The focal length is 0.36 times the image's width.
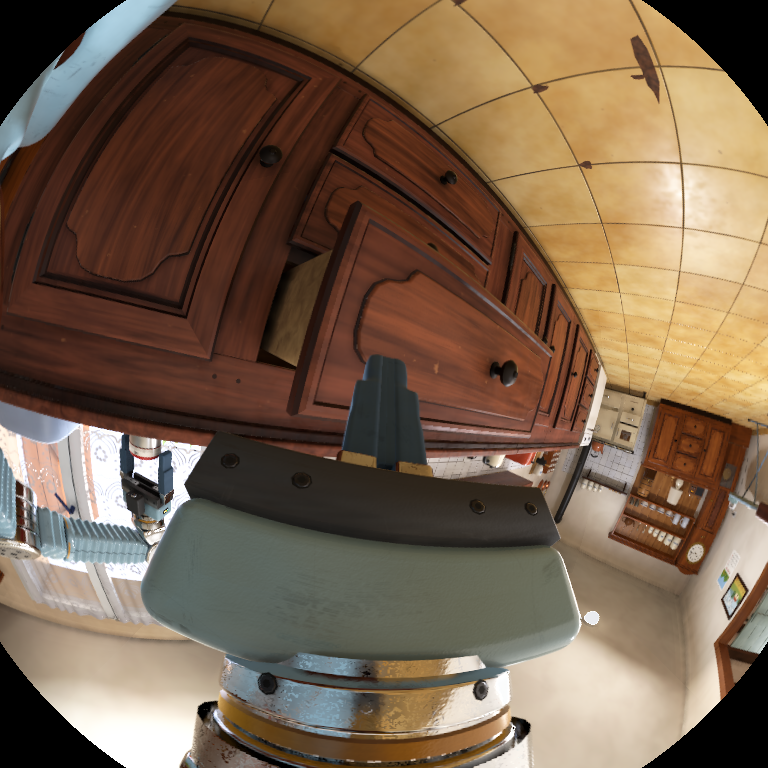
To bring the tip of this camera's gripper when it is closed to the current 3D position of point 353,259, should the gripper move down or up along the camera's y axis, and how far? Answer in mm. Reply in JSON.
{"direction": "up", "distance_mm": 100}

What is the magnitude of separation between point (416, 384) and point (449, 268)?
0.433 ft

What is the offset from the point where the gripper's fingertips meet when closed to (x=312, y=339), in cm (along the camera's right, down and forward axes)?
(-5.6, -3.3, 6.1)

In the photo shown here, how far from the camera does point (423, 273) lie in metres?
0.263

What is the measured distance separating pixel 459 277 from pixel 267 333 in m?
0.319

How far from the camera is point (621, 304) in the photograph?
41.08 inches

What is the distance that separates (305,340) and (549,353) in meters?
0.491

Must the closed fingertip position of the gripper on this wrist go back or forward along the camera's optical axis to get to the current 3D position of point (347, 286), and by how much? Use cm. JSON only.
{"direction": "forward", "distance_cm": 6.6}

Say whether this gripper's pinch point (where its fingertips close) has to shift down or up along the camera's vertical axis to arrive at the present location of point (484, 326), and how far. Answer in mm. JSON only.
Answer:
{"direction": "up", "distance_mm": 70}

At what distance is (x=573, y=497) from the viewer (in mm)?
3413

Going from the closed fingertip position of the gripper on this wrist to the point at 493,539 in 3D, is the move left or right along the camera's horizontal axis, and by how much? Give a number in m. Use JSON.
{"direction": "right", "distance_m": 0.027}

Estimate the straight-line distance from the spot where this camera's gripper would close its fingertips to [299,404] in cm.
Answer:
9.5

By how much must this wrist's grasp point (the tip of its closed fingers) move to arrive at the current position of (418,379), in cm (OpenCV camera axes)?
(3.6, -0.2, 13.0)

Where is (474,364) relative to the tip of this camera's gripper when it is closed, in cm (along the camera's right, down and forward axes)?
(11.5, -2.2, 18.3)

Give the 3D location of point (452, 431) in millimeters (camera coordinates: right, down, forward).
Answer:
(88, 61, 348)

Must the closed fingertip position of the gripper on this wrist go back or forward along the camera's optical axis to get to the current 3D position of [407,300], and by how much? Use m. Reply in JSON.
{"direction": "forward", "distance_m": 0.099}

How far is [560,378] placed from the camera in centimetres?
120.3

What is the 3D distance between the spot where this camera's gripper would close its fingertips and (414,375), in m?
0.129

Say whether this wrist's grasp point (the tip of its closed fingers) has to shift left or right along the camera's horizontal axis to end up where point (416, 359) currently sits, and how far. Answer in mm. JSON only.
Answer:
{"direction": "right", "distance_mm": 33}

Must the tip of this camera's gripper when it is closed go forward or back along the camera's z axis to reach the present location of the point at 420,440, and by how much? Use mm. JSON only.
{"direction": "back", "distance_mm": 59}
